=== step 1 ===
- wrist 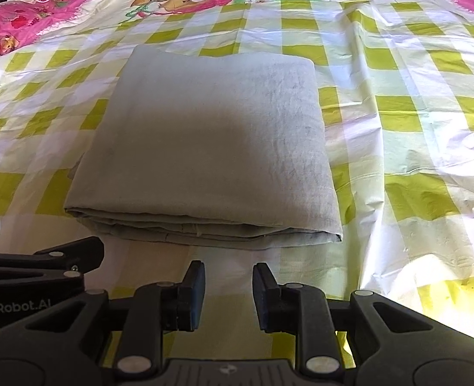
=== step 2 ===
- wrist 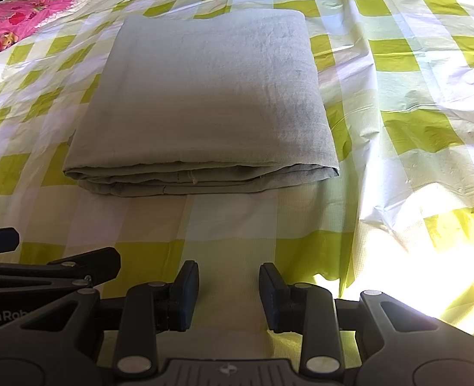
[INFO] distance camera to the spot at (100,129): 0.22 m
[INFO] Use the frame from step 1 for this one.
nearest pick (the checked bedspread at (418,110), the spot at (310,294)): the spot at (310,294)
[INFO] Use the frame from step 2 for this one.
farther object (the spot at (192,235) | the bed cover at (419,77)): the bed cover at (419,77)
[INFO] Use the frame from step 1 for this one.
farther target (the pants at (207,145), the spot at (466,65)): the spot at (466,65)
